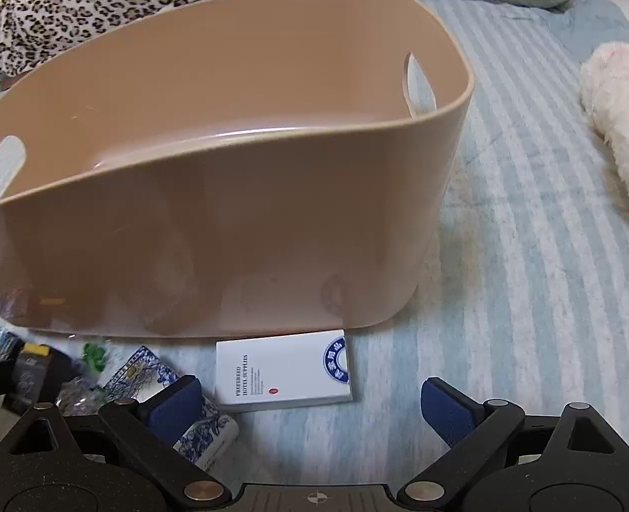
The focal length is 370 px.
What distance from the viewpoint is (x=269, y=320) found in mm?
153

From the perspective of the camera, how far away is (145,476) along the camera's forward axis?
59 millimetres

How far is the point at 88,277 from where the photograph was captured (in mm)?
124

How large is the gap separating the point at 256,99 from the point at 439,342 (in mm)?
216

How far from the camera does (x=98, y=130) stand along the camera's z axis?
0.281 metres

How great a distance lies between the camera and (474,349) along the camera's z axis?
0.528ft

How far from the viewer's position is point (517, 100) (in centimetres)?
27.8

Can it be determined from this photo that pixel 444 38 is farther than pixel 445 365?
No

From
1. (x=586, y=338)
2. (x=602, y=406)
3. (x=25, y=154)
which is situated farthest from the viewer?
(x=25, y=154)

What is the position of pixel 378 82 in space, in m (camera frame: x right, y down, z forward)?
(0.043, -0.119, 0.235)

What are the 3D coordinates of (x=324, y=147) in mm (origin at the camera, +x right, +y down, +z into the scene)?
(2, -25, 84)

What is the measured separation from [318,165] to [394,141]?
19 mm

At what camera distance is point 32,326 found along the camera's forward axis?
0.173 metres

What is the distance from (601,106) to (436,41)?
180 mm

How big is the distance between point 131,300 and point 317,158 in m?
0.101

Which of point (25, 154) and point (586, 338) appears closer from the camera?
point (586, 338)

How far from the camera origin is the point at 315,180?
0.302 feet
